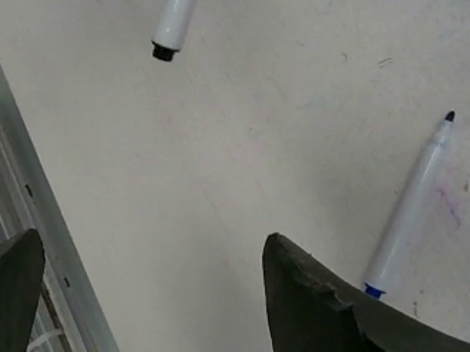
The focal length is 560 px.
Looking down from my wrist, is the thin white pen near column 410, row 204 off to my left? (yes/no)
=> no
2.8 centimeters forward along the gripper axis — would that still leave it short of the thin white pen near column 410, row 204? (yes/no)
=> yes
